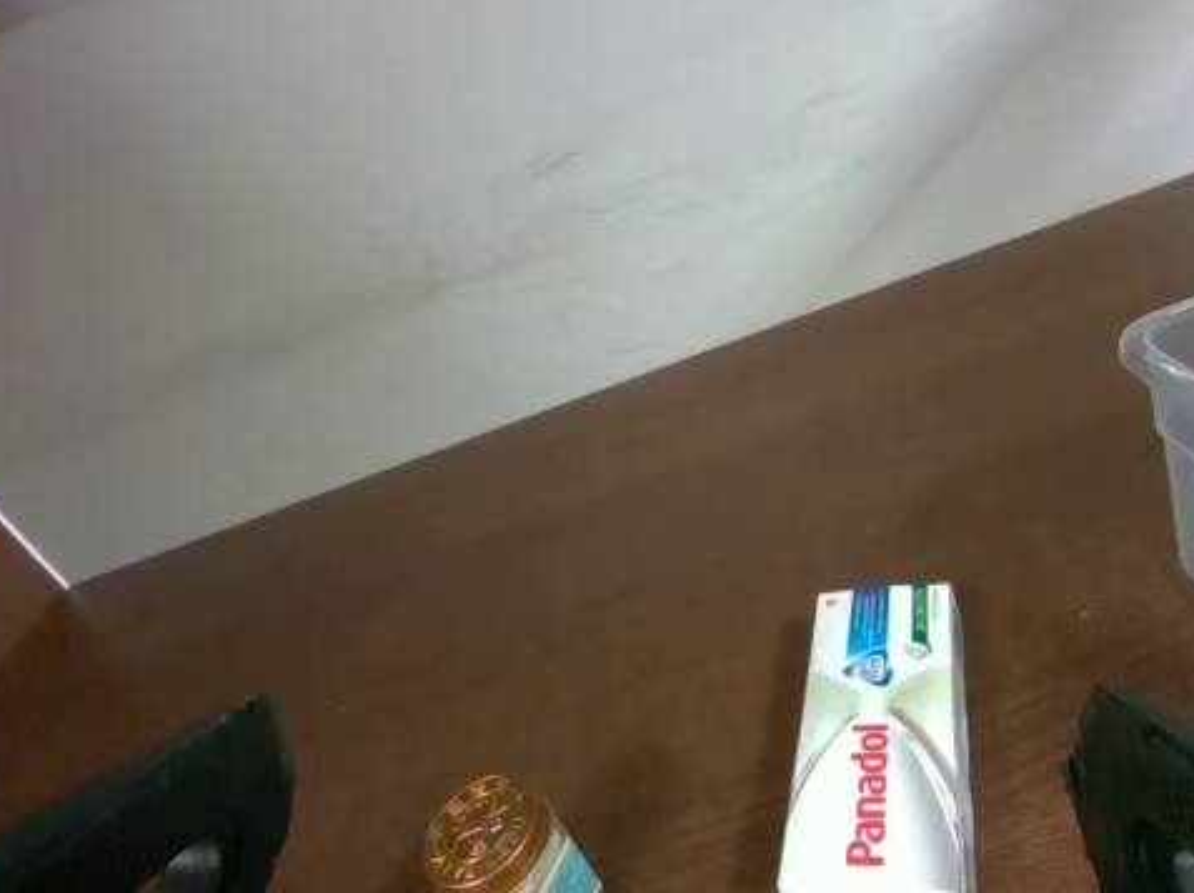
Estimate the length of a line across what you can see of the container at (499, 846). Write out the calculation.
Physical size ≈ 4.3 cm
Opposite edges: (426, 834), (566, 834)
Size in the image = 566 - 426 = 140 px
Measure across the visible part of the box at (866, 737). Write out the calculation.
Physical size ≈ 5.1 cm
Opposite edges: (799, 737), (964, 737)
Size in the image = 964 - 799 = 165 px
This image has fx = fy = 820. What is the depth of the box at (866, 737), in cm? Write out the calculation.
Distance = focal length × physical size / size in the image = 820 × 5.1 / 165 = 25.3 cm
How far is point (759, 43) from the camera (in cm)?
53.9
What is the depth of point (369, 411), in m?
0.628
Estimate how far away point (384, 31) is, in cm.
51.8
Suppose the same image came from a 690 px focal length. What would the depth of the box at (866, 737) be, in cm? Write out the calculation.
Distance = focal length × physical size / size in the image = 690 × 5.1 / 165 = 21.3 cm
